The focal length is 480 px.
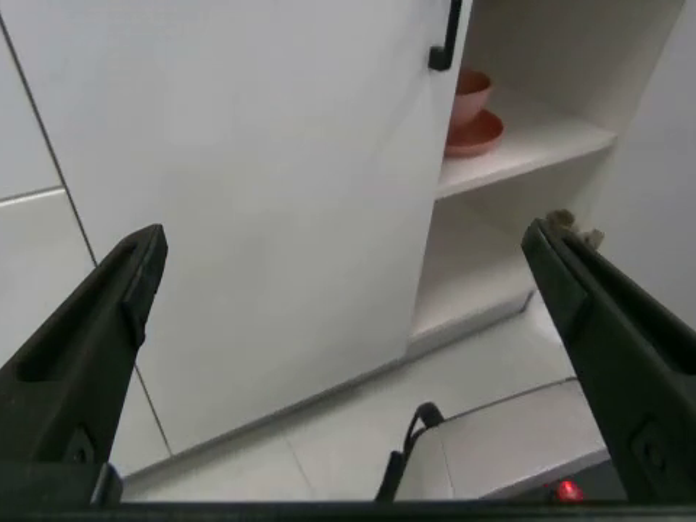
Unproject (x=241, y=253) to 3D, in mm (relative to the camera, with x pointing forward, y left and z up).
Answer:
(471, 107, 8)

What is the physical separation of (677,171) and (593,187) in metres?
0.127

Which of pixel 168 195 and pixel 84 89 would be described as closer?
pixel 84 89

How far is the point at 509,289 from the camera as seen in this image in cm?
91.6

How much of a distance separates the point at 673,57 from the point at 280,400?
72.0 cm

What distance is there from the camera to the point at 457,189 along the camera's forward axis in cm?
64.5

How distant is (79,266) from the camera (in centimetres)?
39.4

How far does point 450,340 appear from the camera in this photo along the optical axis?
95.4cm

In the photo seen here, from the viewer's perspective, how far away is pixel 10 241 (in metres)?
0.355

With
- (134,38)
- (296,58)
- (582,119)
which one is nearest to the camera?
(134,38)

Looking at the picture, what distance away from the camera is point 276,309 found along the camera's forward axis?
1.782 ft

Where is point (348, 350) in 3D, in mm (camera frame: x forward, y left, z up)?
(685, 0, -128)

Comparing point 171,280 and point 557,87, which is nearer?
point 171,280

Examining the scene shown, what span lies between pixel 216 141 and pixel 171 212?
0.075 m

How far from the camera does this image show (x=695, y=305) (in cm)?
78.1

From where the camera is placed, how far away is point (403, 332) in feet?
2.447

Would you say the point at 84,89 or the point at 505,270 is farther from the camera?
the point at 505,270

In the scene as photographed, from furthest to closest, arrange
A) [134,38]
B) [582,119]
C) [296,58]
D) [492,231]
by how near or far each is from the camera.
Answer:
[492,231] > [582,119] > [296,58] > [134,38]

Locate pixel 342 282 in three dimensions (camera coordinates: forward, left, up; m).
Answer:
(0.587, 0.007, -0.026)

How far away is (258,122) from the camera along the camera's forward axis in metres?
0.399

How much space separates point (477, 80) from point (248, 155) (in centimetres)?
47.4

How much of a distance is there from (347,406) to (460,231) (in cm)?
43.3

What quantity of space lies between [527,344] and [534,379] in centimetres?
8.4
